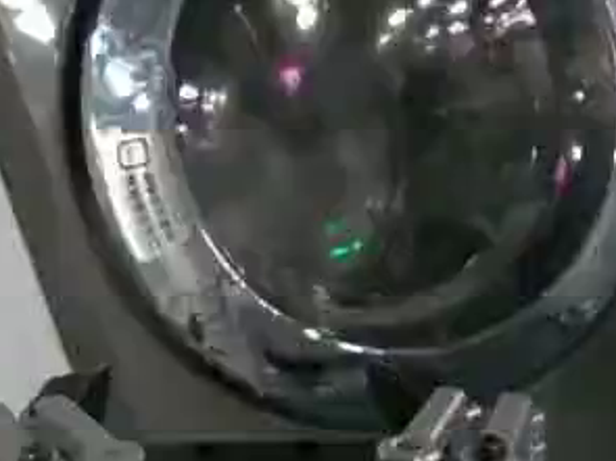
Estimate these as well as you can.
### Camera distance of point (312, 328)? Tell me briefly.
Roughly 24 inches from the viewpoint.

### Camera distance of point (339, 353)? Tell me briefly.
Roughly 24 inches from the viewpoint.

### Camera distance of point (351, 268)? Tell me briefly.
Roughly 27 inches from the viewpoint.

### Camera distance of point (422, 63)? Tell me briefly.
Roughly 27 inches from the viewpoint.

